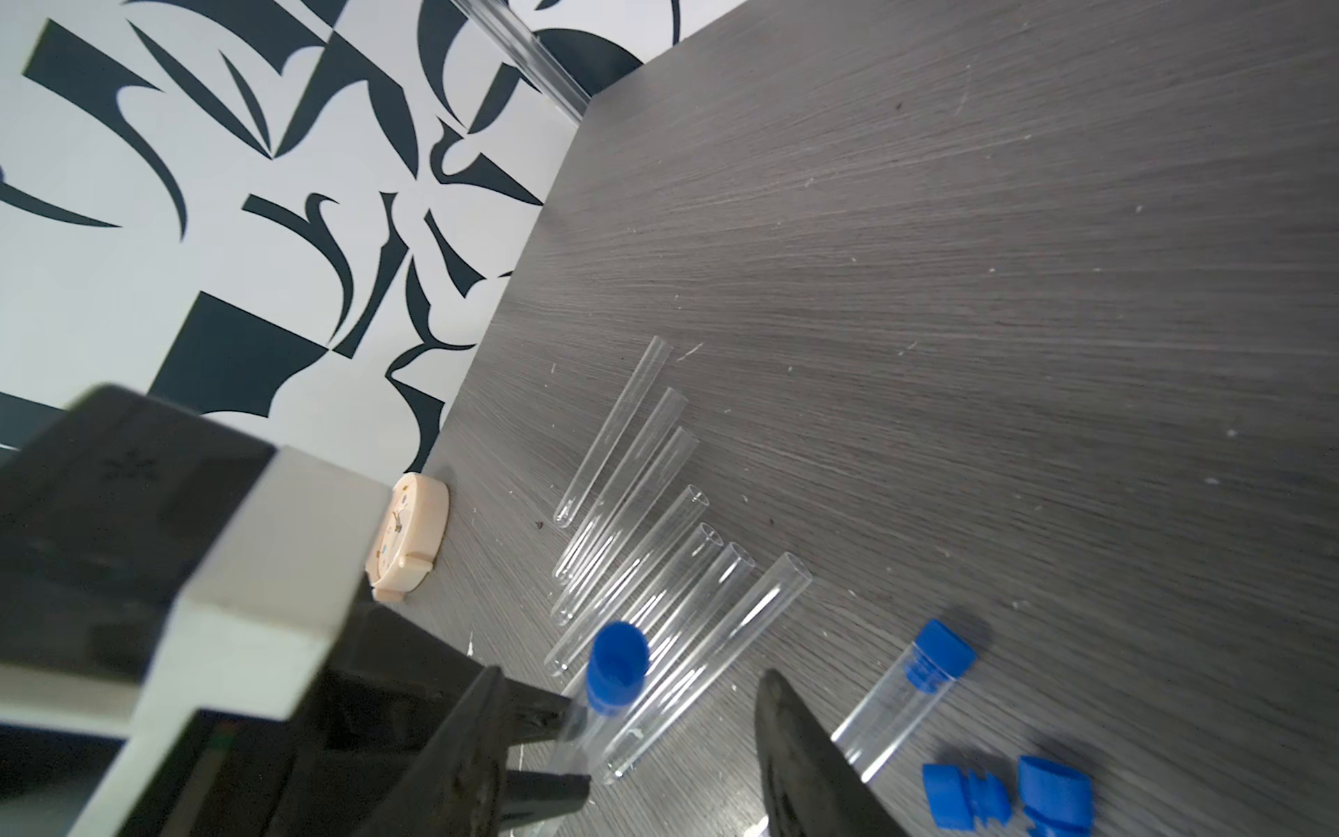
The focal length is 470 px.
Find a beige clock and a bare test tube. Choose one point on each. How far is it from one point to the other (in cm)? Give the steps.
Beige clock: at (406, 545), depth: about 50.6 cm
Bare test tube: at (648, 367), depth: about 36.0 cm
Gap in the image plane: about 30.7 cm
Depth gap = 50.6 - 36.0 = 14.6 cm
Straight-line distance = sqrt(gap in the image plane^2 + depth gap^2) = sqrt(30.7^2 + 14.6^2) = 34.0 cm
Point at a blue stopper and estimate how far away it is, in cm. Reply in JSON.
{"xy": [1053, 786], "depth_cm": 12.8}
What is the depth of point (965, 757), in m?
0.153
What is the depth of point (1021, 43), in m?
0.229
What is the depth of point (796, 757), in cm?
7.1
